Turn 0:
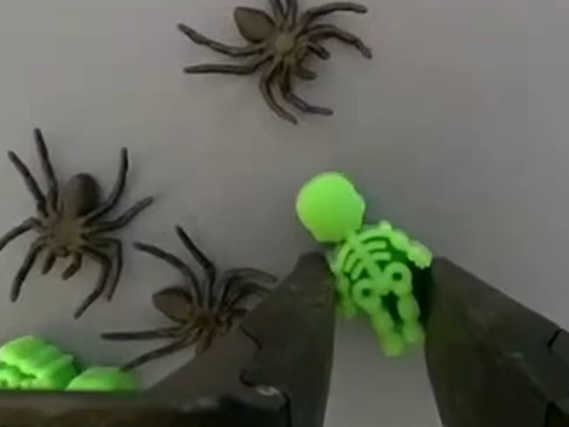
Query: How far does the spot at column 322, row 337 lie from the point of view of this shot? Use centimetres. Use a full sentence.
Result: The range from the camera to the spot at column 322, row 337 is 7.9 cm.
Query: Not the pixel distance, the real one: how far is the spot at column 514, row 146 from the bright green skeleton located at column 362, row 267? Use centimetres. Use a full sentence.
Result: The Euclidean distance from the spot at column 514, row 146 to the bright green skeleton located at column 362, row 267 measures 3.5 cm.
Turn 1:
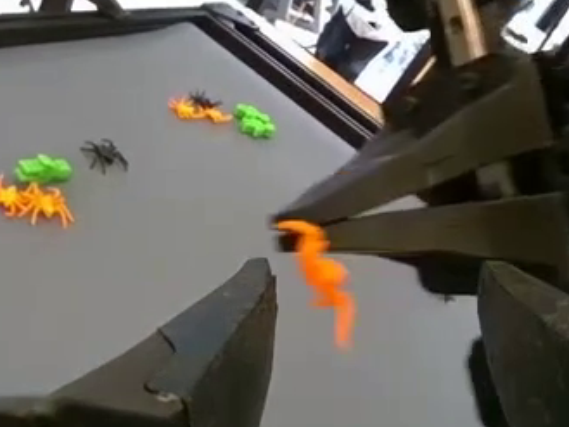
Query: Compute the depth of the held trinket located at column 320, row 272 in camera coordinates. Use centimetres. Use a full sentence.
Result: The camera depth at the held trinket located at column 320, row 272 is 14.1 cm.
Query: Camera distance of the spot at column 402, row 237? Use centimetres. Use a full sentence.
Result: The photo places the spot at column 402, row 237 at a depth of 14.6 cm.
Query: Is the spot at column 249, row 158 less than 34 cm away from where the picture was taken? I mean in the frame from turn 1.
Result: no
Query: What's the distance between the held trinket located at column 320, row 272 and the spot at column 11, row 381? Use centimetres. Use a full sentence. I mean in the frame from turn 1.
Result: The actual distance between the held trinket located at column 320, row 272 and the spot at column 11, row 381 is close to 18.5 cm.
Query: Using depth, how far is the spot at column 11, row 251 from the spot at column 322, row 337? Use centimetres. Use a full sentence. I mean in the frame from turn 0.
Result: Going straight from the spot at column 11, row 251 to the spot at column 322, row 337 covers 6.4 cm.
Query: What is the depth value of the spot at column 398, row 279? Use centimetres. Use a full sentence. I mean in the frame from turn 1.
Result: The spot at column 398, row 279 lies at roughly 48.0 cm from the camera.
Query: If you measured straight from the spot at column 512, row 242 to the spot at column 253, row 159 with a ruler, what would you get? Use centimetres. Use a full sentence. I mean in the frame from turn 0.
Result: A string stretched from the spot at column 512, row 242 to the spot at column 253, row 159 would measure 5.0 cm.
